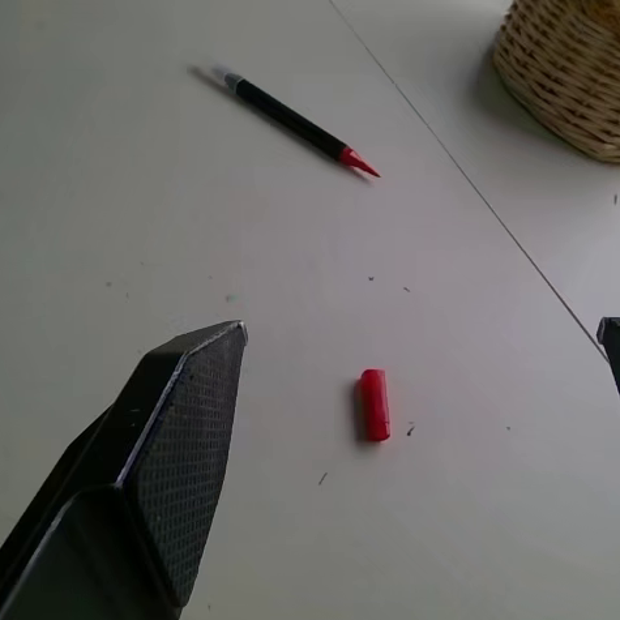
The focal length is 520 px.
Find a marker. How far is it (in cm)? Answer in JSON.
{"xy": [225, 77], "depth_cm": 35.5}
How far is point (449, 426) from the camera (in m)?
0.25
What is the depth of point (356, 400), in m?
0.24
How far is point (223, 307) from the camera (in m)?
0.25
